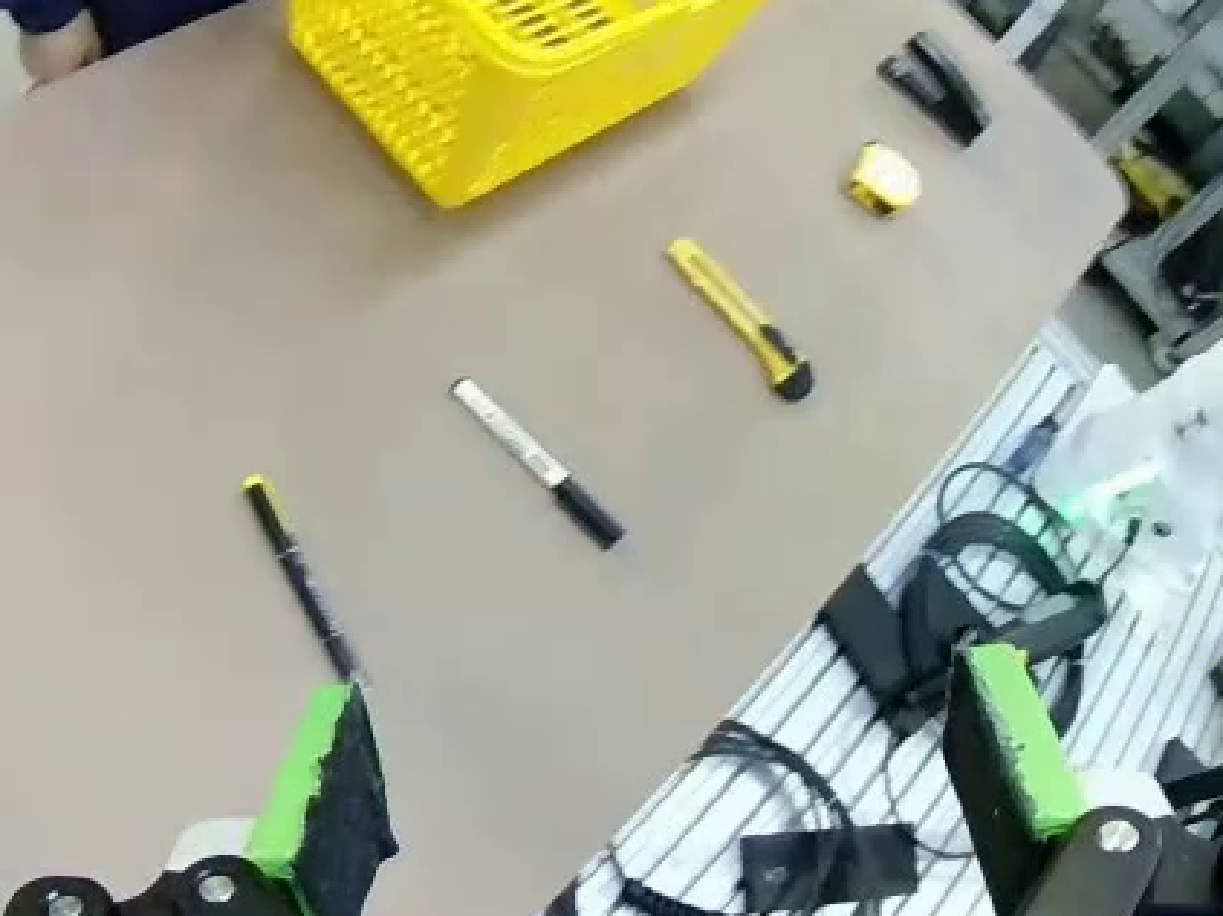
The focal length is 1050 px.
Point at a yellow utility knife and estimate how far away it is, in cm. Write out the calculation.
Position in the image: (787, 371)
Opposite edges: (676, 240), (806, 394)
Span in the image = sqrt((806 - 676)**2 + (394 - 240)**2) = 202 px
True span ~ 14.5 cm
Distance = focal length * true span / span in the image = 1050 * 14.5 / 202 = 75.4 cm
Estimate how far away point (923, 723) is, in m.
0.803
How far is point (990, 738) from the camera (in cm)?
11.6
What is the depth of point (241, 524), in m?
0.547
